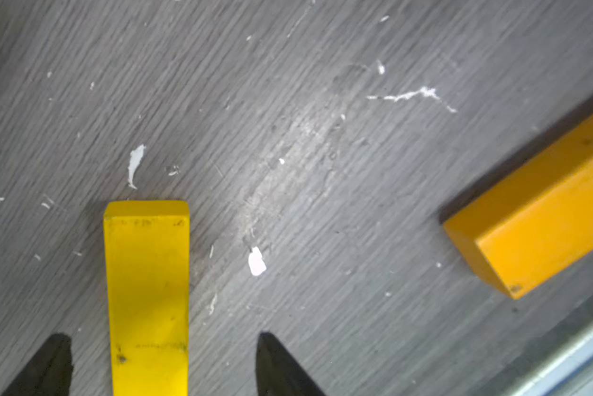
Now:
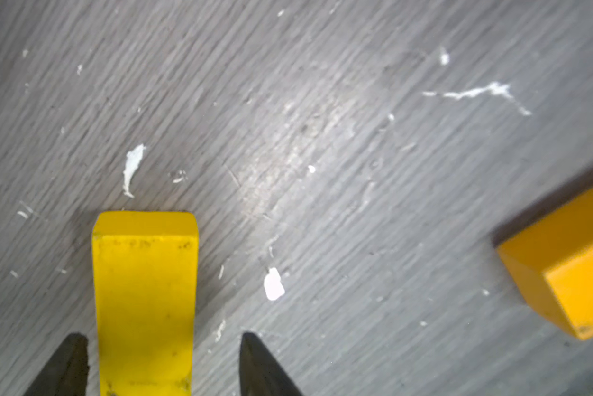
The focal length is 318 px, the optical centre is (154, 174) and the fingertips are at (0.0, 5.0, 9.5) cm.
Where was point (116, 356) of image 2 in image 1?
[124, 322]
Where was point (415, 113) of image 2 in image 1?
[362, 113]
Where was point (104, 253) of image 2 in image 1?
[113, 231]
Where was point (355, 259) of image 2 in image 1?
[324, 237]
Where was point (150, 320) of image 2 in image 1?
[152, 289]
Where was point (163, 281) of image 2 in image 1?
[162, 254]
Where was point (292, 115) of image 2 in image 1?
[262, 117]
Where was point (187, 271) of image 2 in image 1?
[181, 245]
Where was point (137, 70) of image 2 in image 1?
[138, 85]
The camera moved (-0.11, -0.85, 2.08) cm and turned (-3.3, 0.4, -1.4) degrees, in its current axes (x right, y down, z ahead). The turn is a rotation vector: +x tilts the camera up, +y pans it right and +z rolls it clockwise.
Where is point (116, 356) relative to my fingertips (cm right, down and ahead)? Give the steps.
In image 1: (124, 322)
Lens distortion: small
Corrected for the turn = (124, 322) rotated by (3.3, -0.4, 1.4) degrees = (119, 300)
Parallax in y = 300 - 356 = -56 px
Pixels from centre = 300 - 174 = 126 px
Depth = (focal length · move down - pixels from centre · move ahead) / parallax = (318 · (-0.85) - 126 · 2.08) / (-56) = (-270.3 - 262.08) / (-56) = -532.38 / (-56) = 9.5 cm
Right of the camera ≈ -1.1 cm
Down from the camera ≈ 5.1 cm
From the fingertips = (right, down, depth) - fingertips = (-1.1, 5.1, 9.5) - (0.0, 5.0, 9.5) = (-1.1, 0.1, 0.0) cm
Between the fingers? yes
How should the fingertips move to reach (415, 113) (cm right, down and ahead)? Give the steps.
In image 1: (362, 113)
Lens distortion: small
Corrected for the turn = (362, 113) rotated by (3.3, -0.4, 1.4) degrees = (363, 99)
Parallax in x = 363 - 415 = -52 px
Pixels from centre = 363 - 154 = 209 px
Depth = (focal length · move right - pixels from centre · move ahead) / parallax = (318 · (-0.11) - 209 · 2.08) / (-52) = (-34.98 - 434.72) / (-52) = -469.7 / (-52) = 9.0 cm
Right of the camera = (x - centre x) · depth / focal length = (415 - 154) · 9.0 / 318 = 7.4 cm
Down from the camera = (y - centre y) · depth / focal length = (113 - 174) · 9.0 / 318 = -1.7 cm
From the fingertips = (right, down, depth) - fingertips = (7.4, -1.7, 9.0) - (0.0, 5.0, 9.5) = (7.4, -6.7, -0.5) cm
Between the fingers? no
